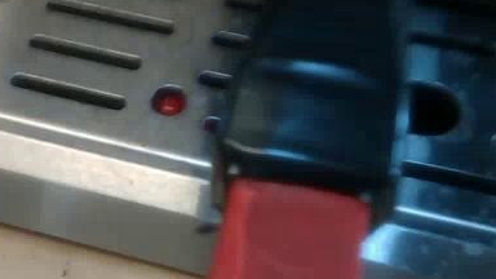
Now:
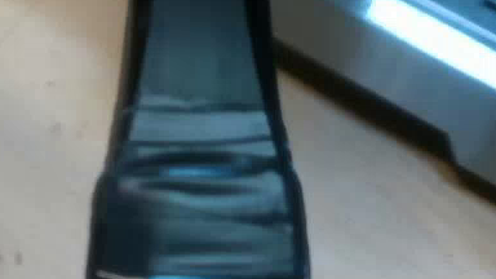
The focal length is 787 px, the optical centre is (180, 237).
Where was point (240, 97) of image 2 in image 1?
moved
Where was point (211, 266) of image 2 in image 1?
moved
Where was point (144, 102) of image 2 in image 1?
moved
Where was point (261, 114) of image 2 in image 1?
moved
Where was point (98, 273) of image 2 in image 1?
on the gripper
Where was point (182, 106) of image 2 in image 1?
moved
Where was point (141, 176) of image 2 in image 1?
moved
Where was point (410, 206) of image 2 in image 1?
out of view
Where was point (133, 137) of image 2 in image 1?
moved
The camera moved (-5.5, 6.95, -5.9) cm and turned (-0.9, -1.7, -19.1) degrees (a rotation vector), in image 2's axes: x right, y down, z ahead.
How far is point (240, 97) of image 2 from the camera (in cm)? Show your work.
Same point in image 1: it moved, so can't triangulate
Depth ~ 10.9 cm
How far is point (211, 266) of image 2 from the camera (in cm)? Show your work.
Same point in image 1: it moved, so can't triangulate
Depth ~ 9.2 cm
